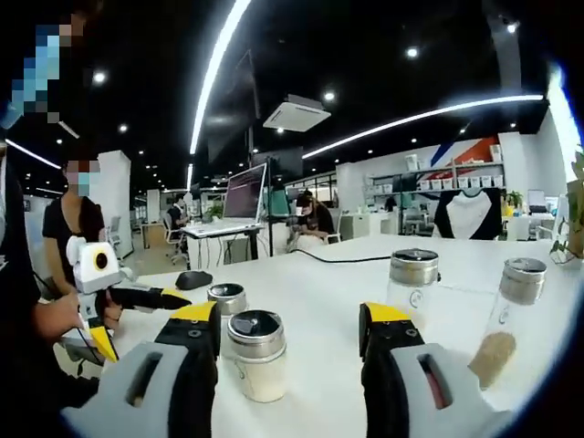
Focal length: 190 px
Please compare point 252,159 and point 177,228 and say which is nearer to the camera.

Point 252,159, it seems.

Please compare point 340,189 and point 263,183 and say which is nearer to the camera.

Point 263,183, it seems.

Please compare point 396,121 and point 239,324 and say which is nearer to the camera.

Point 239,324, it seems.

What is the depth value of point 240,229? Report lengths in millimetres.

689 millimeters or so.

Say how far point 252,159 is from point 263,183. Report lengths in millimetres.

They're about 235 millimeters apart.

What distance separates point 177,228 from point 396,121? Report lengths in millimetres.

Around 4756 millimeters.

